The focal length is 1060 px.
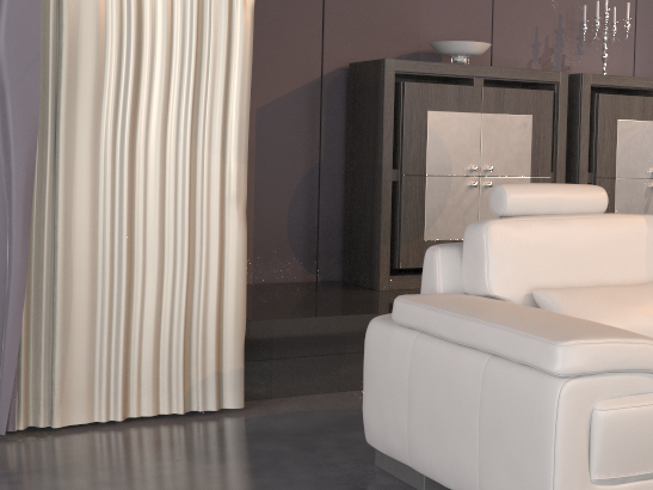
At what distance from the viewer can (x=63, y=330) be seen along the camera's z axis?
3521mm

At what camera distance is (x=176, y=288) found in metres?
3.69

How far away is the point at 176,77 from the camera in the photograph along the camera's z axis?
3.62m

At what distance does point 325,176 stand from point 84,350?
1.94 metres

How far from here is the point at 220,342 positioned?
379 centimetres

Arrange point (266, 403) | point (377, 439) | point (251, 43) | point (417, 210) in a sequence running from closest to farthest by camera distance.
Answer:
point (377, 439), point (251, 43), point (266, 403), point (417, 210)

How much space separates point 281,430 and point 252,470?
1.47ft

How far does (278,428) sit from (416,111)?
6.16 ft

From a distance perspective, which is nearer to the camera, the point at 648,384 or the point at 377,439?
the point at 648,384

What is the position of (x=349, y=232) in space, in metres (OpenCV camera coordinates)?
(0.11, -0.06, 5.18)

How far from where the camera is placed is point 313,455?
3316 millimetres

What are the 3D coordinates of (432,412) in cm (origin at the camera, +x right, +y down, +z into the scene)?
(29, 45, 285)

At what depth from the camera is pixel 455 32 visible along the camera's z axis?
5447 mm

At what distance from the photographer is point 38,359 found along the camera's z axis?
3510 mm

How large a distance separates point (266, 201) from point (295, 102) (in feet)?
1.64

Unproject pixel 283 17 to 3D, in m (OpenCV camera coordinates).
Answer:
(-0.21, -1.09, 5.02)

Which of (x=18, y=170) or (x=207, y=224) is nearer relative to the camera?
(x=18, y=170)

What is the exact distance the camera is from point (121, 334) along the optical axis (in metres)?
3.60

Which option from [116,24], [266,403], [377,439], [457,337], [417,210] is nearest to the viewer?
[457,337]

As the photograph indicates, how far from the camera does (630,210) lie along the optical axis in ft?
18.2

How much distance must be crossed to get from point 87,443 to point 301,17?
247 centimetres

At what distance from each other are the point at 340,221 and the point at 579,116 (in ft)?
4.43

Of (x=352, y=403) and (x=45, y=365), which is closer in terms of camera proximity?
(x=45, y=365)
